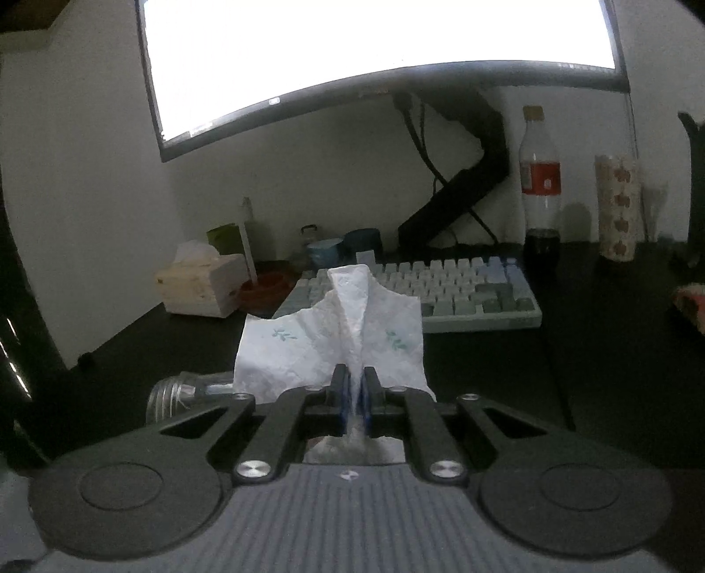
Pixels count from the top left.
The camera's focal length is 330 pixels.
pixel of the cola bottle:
x=541, y=184
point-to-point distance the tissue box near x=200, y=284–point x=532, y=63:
0.500 m
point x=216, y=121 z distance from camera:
0.339 m
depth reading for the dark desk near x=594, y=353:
0.241 m
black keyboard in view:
no
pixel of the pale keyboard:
x=463, y=290
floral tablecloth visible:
no
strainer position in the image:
strainer not found
